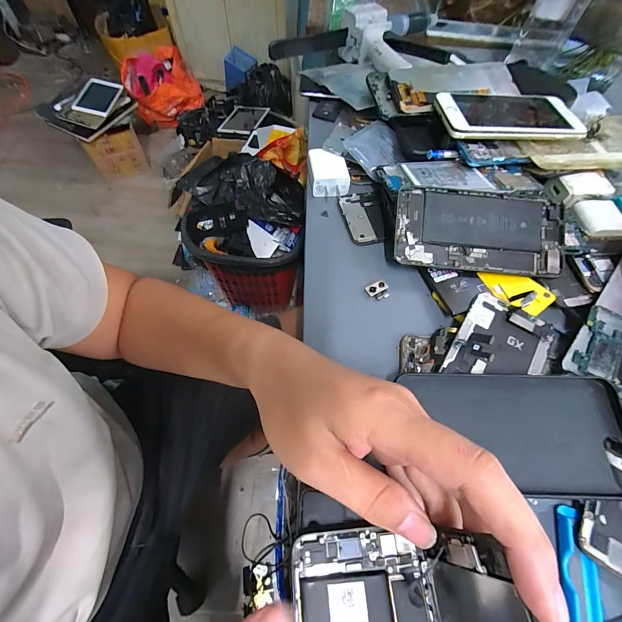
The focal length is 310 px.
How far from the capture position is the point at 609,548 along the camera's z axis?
0.192m

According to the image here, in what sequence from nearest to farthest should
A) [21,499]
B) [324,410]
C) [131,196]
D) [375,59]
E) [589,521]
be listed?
1. [324,410]
2. [589,521]
3. [21,499]
4. [375,59]
5. [131,196]

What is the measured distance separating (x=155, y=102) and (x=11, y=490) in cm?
169.1

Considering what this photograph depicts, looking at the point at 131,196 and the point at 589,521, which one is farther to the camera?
the point at 131,196

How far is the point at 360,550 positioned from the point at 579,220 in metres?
0.355

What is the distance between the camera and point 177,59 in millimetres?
1431

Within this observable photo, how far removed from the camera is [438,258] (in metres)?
0.283

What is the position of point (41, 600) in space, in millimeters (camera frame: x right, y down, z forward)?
(-217, 233, 248)

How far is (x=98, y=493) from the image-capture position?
0.916 ft

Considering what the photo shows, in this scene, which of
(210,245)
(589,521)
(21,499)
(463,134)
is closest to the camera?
(589,521)

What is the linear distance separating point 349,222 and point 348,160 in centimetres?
7.9

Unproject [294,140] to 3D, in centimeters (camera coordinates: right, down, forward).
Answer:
(-4.4, -44.9, 81.0)

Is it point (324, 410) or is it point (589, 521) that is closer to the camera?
point (324, 410)

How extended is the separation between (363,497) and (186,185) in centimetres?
81.9

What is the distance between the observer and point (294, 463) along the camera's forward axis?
16.2 centimetres

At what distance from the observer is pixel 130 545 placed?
342 mm

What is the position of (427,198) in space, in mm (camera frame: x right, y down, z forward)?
(109, -105, 287)

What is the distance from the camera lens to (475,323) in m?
0.257

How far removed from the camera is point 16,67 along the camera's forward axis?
1.789 metres

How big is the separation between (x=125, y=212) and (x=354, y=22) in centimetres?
122.2

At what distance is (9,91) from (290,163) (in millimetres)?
2004

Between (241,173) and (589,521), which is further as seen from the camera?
(241,173)

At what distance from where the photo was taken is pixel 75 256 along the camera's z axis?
276mm
